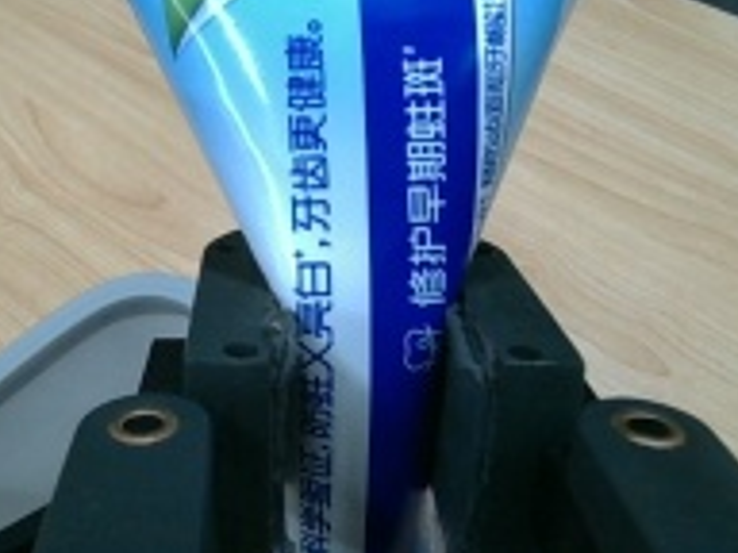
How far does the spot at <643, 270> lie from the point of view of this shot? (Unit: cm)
30.4
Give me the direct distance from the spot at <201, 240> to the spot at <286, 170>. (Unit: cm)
24.5
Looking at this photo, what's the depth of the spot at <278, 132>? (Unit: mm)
74
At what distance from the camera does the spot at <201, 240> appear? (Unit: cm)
31.4
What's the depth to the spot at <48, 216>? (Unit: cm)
32.1
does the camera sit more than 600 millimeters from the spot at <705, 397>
no
